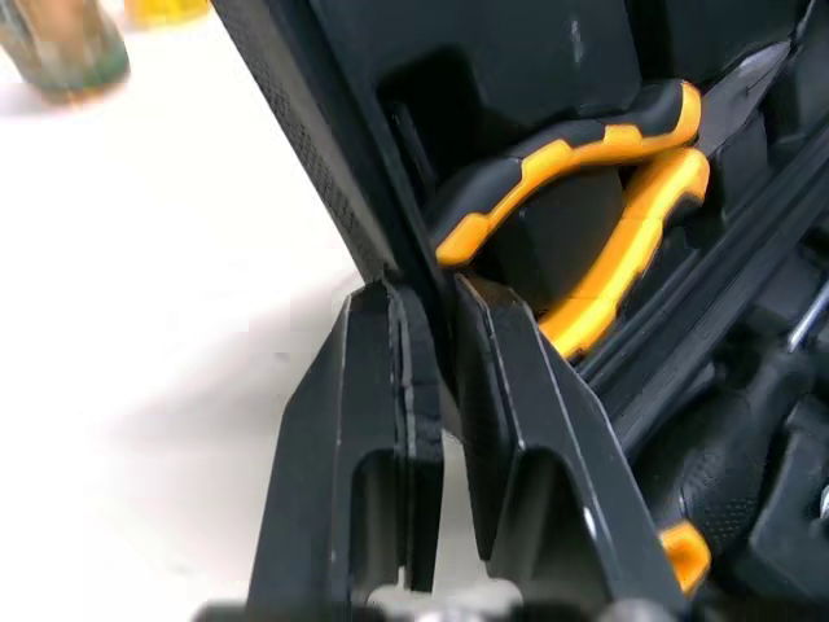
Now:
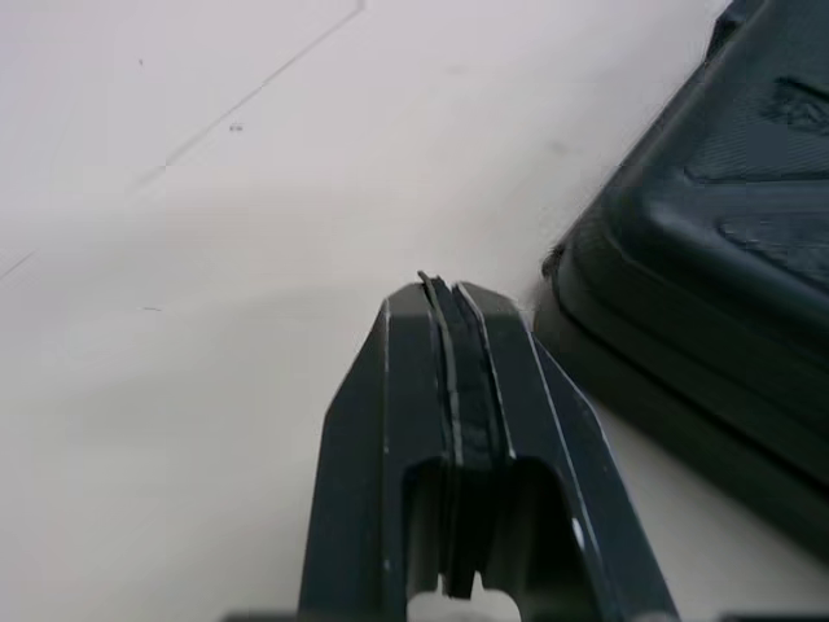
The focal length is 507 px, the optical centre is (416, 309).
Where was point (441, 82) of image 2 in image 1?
hidden
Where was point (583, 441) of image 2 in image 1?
on the gripper
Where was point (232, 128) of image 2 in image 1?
[273, 348]
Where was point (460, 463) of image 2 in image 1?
on the gripper
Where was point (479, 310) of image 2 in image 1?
on the gripper
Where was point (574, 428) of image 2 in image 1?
on the gripper
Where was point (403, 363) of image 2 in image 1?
on the gripper
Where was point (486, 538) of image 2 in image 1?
on the gripper
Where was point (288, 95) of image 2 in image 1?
[330, 313]
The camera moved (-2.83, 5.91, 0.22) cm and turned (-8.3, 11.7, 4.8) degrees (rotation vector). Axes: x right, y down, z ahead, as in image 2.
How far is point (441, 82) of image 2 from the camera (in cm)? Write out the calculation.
In image 1: hidden, so can't triangulate
Estimated depth ≈ 19.2 cm
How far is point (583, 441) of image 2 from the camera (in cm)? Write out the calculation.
In image 1: it moves with the camera, so can't triangulate
Estimated depth ≈ 5.8 cm
